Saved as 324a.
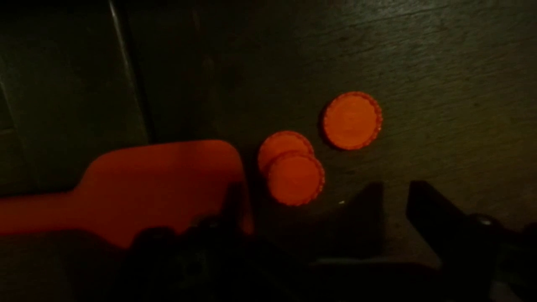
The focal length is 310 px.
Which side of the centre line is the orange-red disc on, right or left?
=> right
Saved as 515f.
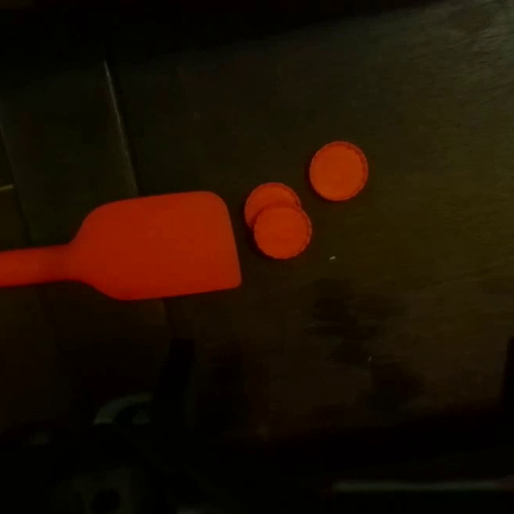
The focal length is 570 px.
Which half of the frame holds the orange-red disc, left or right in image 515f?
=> right
